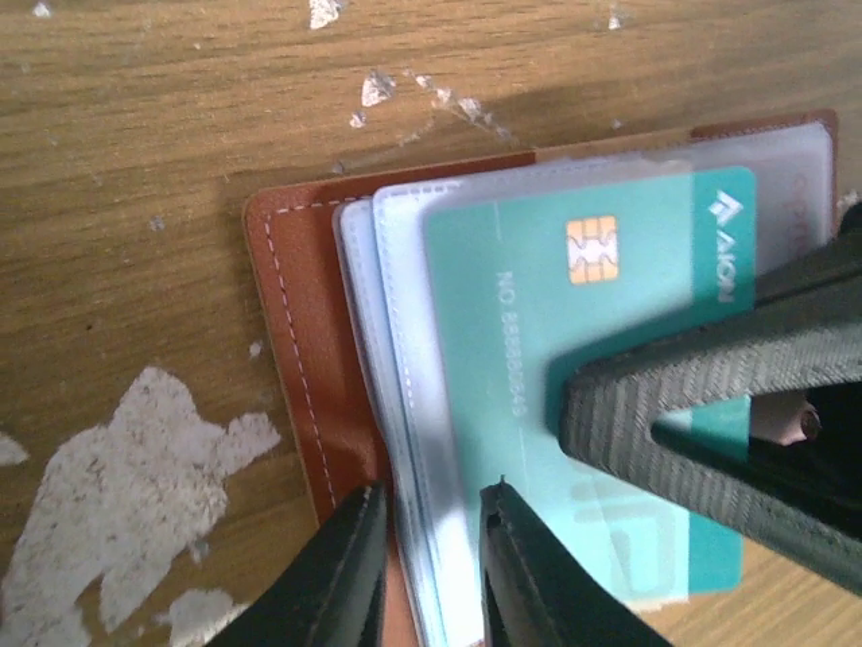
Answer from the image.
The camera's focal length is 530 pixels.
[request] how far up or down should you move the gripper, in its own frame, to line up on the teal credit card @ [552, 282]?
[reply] Up by 4.0 centimetres
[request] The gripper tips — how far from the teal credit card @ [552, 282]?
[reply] Around 4.7 centimetres
